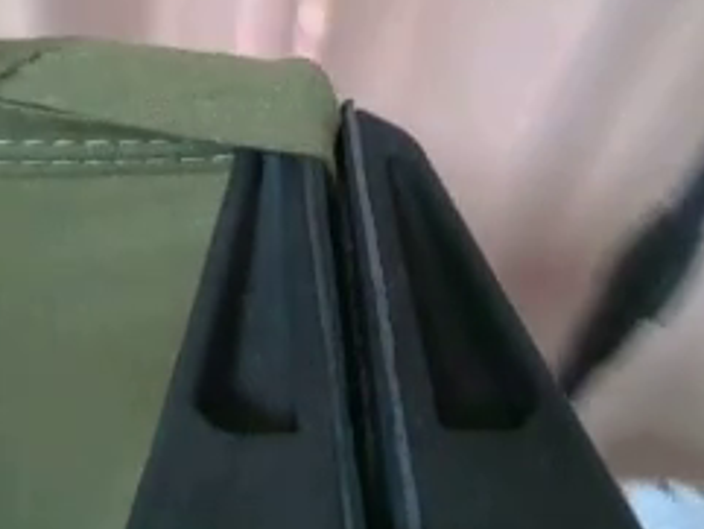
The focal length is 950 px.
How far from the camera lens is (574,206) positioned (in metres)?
0.74

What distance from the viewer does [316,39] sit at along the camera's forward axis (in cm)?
63.1

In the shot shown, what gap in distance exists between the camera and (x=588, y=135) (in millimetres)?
677

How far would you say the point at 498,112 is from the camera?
0.67 m

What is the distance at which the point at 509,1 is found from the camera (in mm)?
591

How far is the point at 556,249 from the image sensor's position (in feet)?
2.58

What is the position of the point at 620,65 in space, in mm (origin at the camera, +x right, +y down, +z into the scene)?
(172, -129, 622)

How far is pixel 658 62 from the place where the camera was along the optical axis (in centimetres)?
61.7

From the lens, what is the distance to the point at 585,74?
0.63 m

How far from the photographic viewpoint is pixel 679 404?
3.130 ft

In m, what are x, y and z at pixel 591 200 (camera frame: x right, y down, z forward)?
(0.179, -0.050, 0.733)
